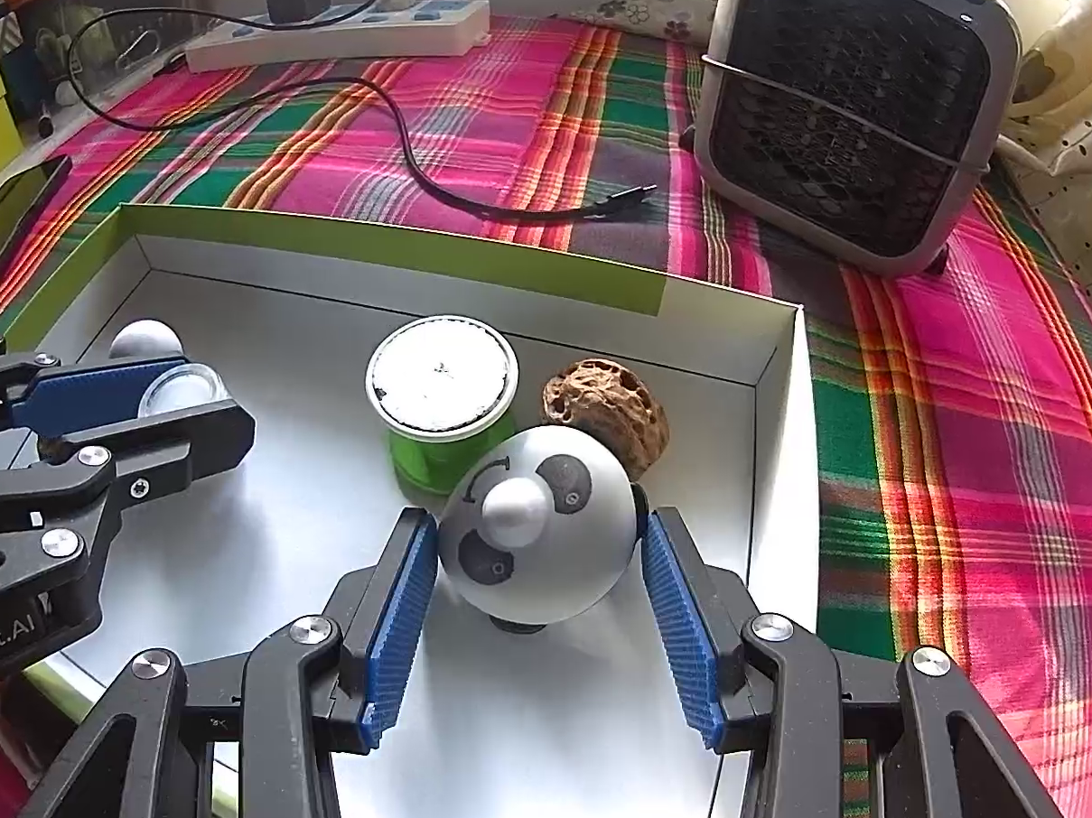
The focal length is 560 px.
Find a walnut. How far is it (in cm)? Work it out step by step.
Pixel: (611, 410)
Edges: (557, 374), (665, 449)
Size in the image = √((665 - 557)² + (449 - 374)²) = 131 px
Actual size ≈ 3.1 cm
Depth = focal length × actual size / size in the image = 560 × 3.1 / 131 = 13.3 cm
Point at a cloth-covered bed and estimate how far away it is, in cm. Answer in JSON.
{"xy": [991, 410], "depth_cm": 16.0}
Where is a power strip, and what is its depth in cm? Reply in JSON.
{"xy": [350, 35], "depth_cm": 32.1}
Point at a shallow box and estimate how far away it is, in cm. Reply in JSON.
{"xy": [774, 410], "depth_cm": 13.6}
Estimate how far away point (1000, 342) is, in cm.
18.3
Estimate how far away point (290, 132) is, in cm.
25.8
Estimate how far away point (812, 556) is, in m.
0.092
